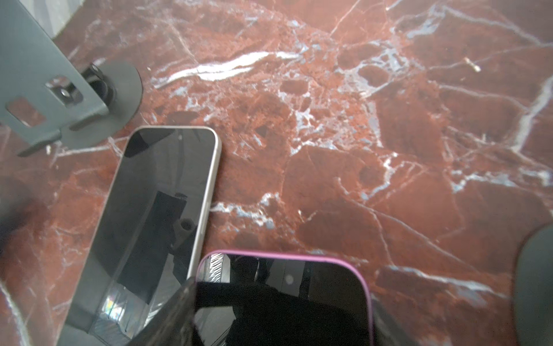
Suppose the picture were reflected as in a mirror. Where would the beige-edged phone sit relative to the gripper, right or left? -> right
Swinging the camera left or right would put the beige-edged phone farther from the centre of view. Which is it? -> right
